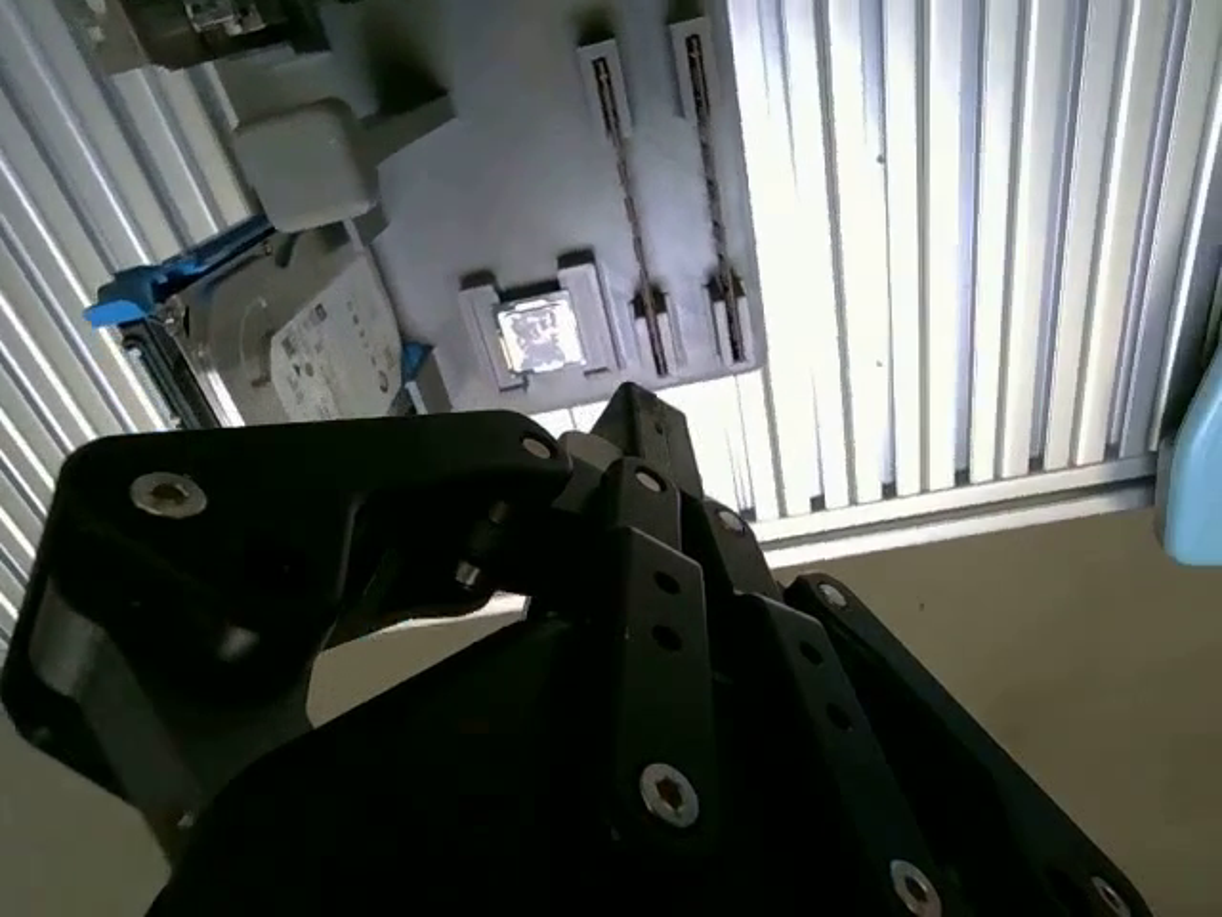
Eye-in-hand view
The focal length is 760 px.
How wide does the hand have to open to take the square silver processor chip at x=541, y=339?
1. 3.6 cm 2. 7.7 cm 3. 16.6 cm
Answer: 1. 3.6 cm
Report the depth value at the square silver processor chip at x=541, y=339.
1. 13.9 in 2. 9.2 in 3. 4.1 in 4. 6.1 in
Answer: 1. 13.9 in
